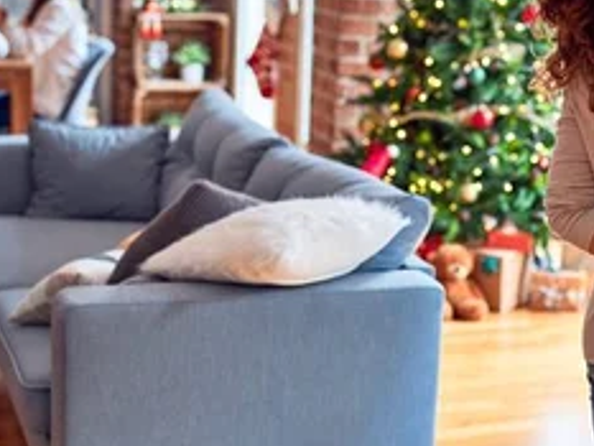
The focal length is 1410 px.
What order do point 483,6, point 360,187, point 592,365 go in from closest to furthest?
point 592,365, point 360,187, point 483,6

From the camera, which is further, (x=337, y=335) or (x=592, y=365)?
(x=337, y=335)

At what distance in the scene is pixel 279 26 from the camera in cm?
734

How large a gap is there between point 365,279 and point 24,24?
11.2 ft

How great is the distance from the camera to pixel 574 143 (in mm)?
2205

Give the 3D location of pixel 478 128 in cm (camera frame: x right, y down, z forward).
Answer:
(69, -36, 536)

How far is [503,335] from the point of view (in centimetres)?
525

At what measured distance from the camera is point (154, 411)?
3002 millimetres

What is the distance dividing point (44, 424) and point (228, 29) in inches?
221

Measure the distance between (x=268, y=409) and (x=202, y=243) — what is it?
39 cm

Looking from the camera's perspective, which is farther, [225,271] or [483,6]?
[483,6]

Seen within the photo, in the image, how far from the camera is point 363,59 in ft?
20.0

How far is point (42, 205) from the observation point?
476 cm

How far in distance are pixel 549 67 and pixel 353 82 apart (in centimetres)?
401

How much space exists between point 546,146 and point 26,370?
2894 mm

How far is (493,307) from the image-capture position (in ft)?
18.2

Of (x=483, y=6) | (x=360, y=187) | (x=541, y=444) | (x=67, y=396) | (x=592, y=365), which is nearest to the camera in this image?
(x=592, y=365)

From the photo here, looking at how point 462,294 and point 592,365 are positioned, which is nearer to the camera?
point 592,365

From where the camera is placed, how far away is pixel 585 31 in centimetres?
198

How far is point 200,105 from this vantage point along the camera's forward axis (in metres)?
4.89

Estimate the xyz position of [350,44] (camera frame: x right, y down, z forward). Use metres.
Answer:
(0.23, -0.77, 6.06)

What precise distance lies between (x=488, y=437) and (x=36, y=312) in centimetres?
146

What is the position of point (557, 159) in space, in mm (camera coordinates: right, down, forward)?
(418, -102, 2251)
